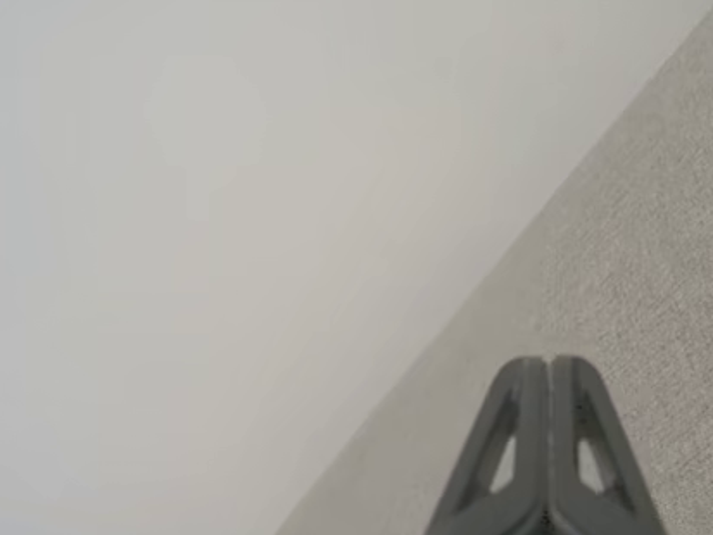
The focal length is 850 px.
**Question:** Does pixel (397, 418) lie farther from the camera than pixel (677, 176)?
**Answer:** yes

**Question:** Can you tell how far pixel (658, 16) is from the camera? Tell me briefly.
**Answer:** The camera sees pixel (658, 16) at a depth of 583 mm.

**Question:** In terms of depth, which comes first from the camera: pixel (674, 458) or pixel (2, 33)? Use a full sentence.
**Answer:** Measured from the camera, the closer of pixel (674, 458) and pixel (2, 33) is pixel (674, 458).

**Question:** dist pixel (548, 308) to pixel (677, 176)? Tell me briefly.
**Answer:** The distance separating pixel (548, 308) and pixel (677, 176) is roughly 88 mm.

**Question:** Quick sanity check: pixel (548, 308) more than 800 mm out from the camera?
**Answer:** no

**Question:** What is the distance between the camera and pixel (670, 247)? Tell me briefly.
**Answer:** The depth at pixel (670, 247) is 299 mm.

